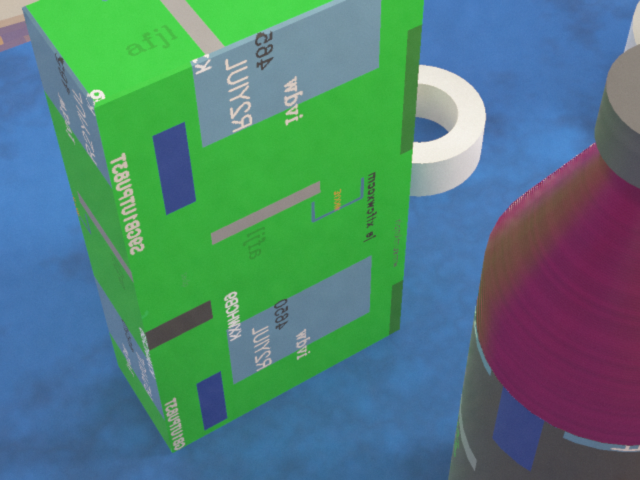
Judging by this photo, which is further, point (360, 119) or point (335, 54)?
point (360, 119)

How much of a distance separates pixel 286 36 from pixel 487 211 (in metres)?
0.188

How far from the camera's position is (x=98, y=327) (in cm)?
42.2

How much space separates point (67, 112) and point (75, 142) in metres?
0.010

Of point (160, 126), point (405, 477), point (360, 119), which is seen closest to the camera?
point (160, 126)

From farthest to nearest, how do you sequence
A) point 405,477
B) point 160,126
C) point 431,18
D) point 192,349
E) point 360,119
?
point 431,18
point 405,477
point 192,349
point 360,119
point 160,126

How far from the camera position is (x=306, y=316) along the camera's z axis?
0.377 meters

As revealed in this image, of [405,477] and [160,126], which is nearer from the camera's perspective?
[160,126]

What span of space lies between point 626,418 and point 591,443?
0.014 meters

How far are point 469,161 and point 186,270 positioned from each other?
6.51 inches

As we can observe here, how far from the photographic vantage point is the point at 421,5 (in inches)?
11.91

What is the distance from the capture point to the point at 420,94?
47.4 centimetres

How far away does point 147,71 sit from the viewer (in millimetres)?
270

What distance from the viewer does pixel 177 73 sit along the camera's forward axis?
271 mm

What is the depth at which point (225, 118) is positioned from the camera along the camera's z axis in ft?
0.954

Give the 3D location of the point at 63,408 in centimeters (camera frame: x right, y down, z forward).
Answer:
(-8.7, 5.7, 40.2)

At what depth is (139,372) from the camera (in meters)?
0.375

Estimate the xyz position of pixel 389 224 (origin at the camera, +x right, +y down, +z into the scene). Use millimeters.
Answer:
(21, -5, 367)

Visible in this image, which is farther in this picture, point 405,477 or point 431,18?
point 431,18

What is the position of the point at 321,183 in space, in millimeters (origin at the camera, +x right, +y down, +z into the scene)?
(0, -16, 332)

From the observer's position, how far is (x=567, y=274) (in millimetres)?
245

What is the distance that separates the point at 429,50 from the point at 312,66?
0.727 feet

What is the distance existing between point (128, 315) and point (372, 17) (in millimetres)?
115
